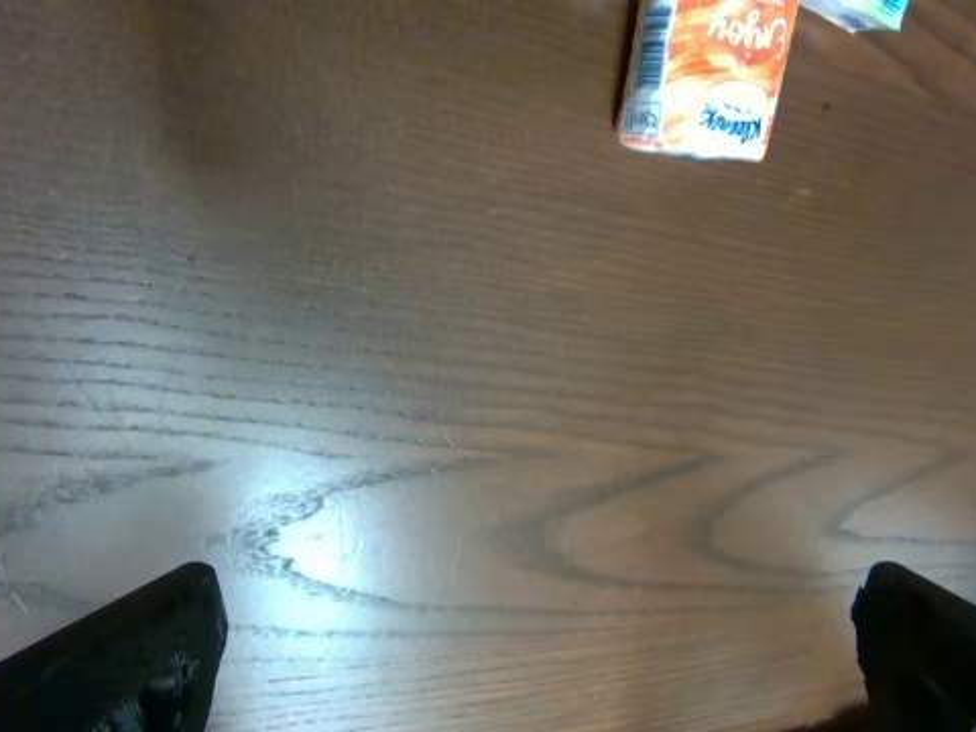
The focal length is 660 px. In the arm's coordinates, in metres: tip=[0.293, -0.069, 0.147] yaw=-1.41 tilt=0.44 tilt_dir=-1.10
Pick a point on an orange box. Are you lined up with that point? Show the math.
Orange box: at (712, 43)
Going straight down, the gripper lands at: (345, 327)
Offset right in the picture ≈ 0.123 m
Offset up in the picture ≈ 0.095 m
Picture right, in the arm's axes = (cos(yaw), sin(yaw)) = (cos(-1.41), sin(-1.41)) = (0.160, -0.987)
Picture up, in the arm's axes = (-sin(yaw), cos(yaw)) = (0.987, 0.160)
Move = offset right * picture right + offset up * picture up = 0.123 * (0.160, -0.987) + 0.095 * (0.987, 0.160) = (0.113, -0.106) m
New position = tip + move = (0.293, -0.069) + (0.113, -0.106) = (0.406, -0.175) m
Distance to move = sqrt(0.113^2 + (-0.106)^2) = 0.155 m
Lined up (within 0.02 m)? 0.155 >= 0.02, so no
